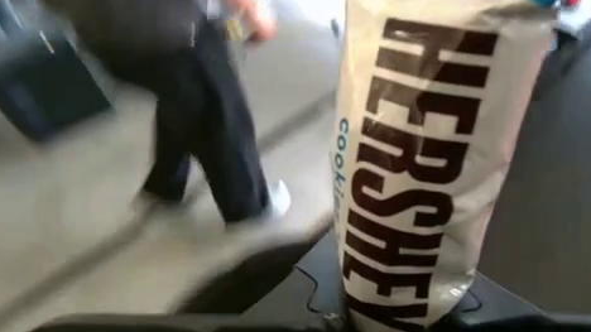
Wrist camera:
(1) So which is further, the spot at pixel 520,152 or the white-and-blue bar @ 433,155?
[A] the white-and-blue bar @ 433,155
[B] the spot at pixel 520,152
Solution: B
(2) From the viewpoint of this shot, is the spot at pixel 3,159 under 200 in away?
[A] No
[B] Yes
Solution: B
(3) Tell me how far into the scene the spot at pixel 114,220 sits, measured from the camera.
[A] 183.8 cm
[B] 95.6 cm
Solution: A
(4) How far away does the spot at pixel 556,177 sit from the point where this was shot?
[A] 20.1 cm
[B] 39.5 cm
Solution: B
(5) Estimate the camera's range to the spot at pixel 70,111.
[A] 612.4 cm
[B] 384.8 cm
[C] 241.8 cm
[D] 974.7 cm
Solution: C
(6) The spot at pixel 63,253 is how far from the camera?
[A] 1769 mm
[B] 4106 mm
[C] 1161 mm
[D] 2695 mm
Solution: A
